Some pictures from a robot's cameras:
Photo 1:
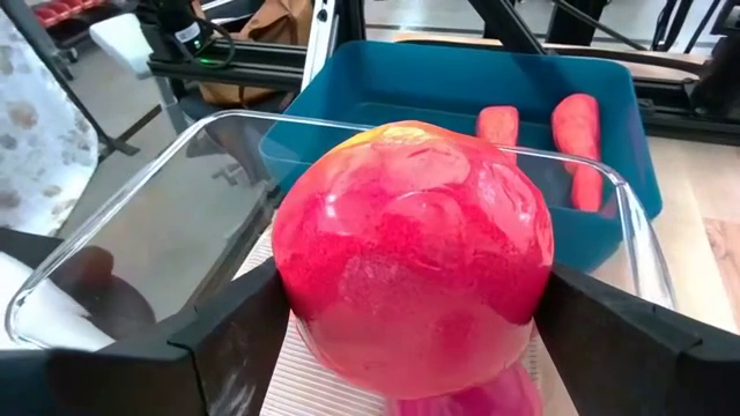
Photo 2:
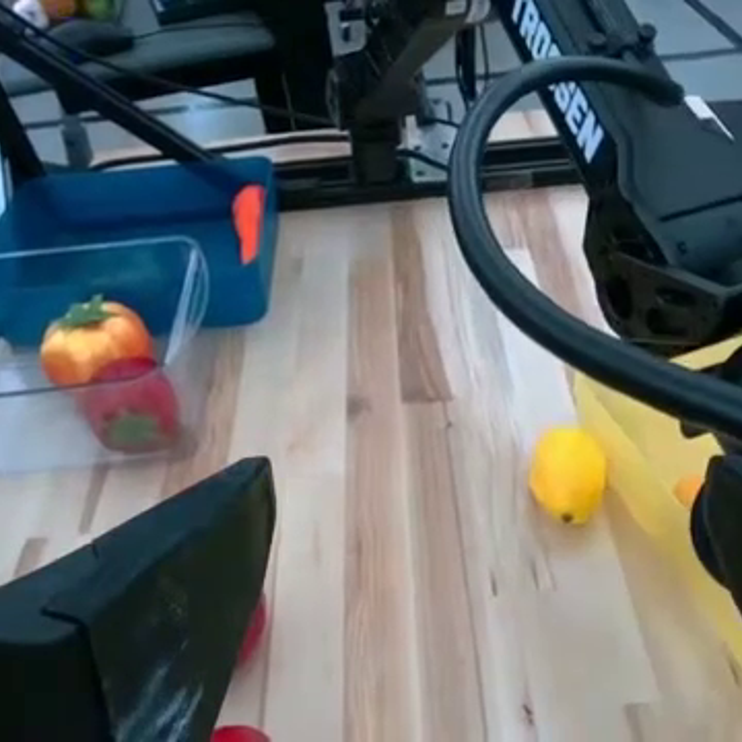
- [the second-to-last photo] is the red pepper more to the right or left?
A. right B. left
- A
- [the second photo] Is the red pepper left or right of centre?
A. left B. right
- A
